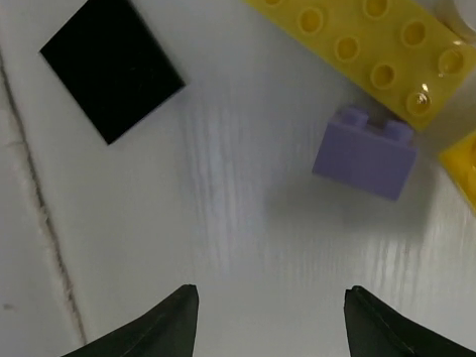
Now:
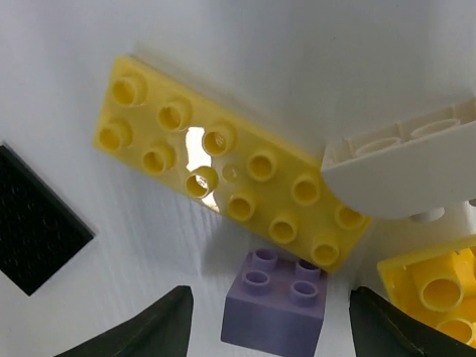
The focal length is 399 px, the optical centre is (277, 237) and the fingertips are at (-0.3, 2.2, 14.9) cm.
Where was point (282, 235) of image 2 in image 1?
[382, 81]
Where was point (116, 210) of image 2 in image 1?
[215, 56]
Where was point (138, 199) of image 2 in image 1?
[240, 44]
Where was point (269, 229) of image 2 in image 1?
[371, 73]
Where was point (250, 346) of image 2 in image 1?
[339, 178]
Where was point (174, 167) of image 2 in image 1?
[290, 1]
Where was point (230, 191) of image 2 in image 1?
[341, 29]
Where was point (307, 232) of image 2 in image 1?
[406, 78]
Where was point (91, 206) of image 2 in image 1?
[189, 51]
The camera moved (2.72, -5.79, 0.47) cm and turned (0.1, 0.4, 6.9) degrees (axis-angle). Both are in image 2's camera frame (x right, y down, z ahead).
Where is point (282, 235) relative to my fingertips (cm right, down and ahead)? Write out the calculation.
Same point in image 1: (382, 81)
Lens distortion: small
Corrected for the turn = (382, 81) rotated by (-0.1, -0.4, -6.9) degrees = (360, 71)
Parallax in y = 71 − 235 = -164 px
Pixels from centre = 71 − 237 = -166 px
Depth = (focal length × move down − pixels from centre × move ahead) / parallax = (399 × (-5.79) − (-166) × 0.47) / (-164) = (-2310.21 − (-78.02)) / (-164) = -2232.19 / (-164) = 13.6 cm
Right of the camera = (x − centre x) × depth / focal length = (282 − 277) × 13.6 / 399 = 0.2 cm
Down from the camera = (y − centre y) × depth / focal length = (235 − 237) × 13.6 / 399 = -0.1 cm
From the fingertips = (right, down, depth) − fingertips = (0.2, -0.1, 13.6) − (-0.3, 2.2, 14.9) = (0.5, -2.3, -1.3) cm
Between the fingers? no
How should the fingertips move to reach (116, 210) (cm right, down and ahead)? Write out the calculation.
Same point in image 1: (215, 56)
Lens distortion: small
Corrected for the turn = (215, 56) rotated by (-0.1, -0.4, -6.9) degrees = (191, 66)
Parallax in y = 66 − 210 = -144 px
Pixels from centre = 66 − 237 = -171 px
Depth = (focal length × move down − pixels from centre × move ahead) / parallax = (399 × (-5.79) − (-171) × 0.47) / (-144) = (-2310.21 − (-80.37)) / (-144) = -2229.84 / (-144) = 15.5 cm
Right of the camera = (x − centre x) × depth / focal length = (116 − 277) × 15.5 / 399 = -6.3 cm
Down from the camera = (y − centre y) × depth / focal length = (210 − 237) × 15.5 / 399 = -1.0 cm
From the fingertips = (right, down, depth) − fingertips = (-6.3, -1.0, 15.5) − (-0.3, 2.2, 14.9) = (-6.0, -3.2, 0.6) cm
Between the fingers? no
